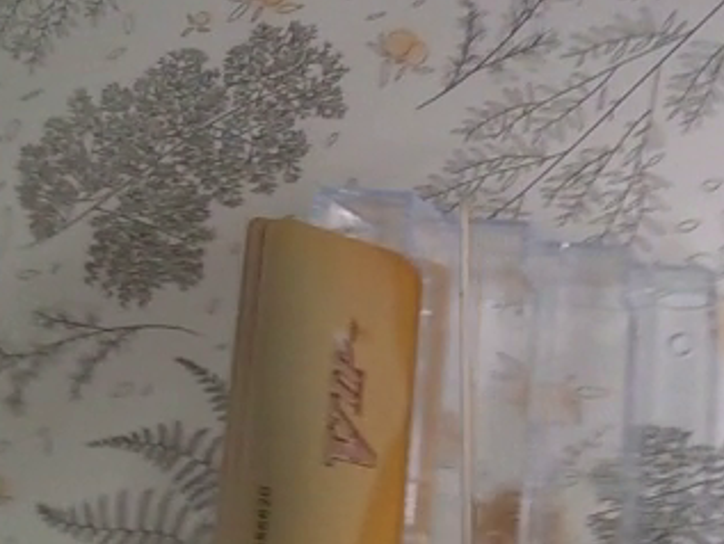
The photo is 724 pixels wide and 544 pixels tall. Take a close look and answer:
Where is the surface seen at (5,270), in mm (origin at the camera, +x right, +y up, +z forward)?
(-131, 0, 344)

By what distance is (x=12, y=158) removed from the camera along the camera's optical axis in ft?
1.158

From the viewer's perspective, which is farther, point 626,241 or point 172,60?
point 172,60

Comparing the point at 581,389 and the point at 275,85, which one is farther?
the point at 275,85

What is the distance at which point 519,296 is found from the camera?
11.36 inches

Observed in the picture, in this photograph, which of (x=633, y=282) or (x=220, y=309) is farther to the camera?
(x=220, y=309)

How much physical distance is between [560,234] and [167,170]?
144 millimetres

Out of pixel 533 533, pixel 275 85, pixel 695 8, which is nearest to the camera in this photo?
pixel 533 533

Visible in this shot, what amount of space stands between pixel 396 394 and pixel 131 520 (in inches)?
5.72

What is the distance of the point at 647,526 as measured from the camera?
10.33 inches

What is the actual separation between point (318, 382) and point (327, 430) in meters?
0.011

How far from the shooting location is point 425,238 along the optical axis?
0.981 feet

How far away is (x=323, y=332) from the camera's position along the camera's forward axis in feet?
0.637

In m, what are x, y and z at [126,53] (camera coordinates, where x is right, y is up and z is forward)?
(-0.087, 0.081, 0.349)

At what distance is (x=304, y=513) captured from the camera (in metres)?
0.186

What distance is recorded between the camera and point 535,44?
306mm

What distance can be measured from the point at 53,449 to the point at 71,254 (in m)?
0.070

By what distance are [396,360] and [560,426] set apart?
3.61 inches

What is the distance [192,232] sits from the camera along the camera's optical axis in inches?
12.83

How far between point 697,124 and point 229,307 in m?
0.170

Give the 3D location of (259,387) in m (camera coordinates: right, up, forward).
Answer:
(-0.021, -0.024, 0.185)

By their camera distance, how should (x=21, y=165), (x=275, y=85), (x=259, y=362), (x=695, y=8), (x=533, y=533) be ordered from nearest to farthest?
(x=259, y=362) → (x=533, y=533) → (x=695, y=8) → (x=275, y=85) → (x=21, y=165)

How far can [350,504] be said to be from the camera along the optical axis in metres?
0.195
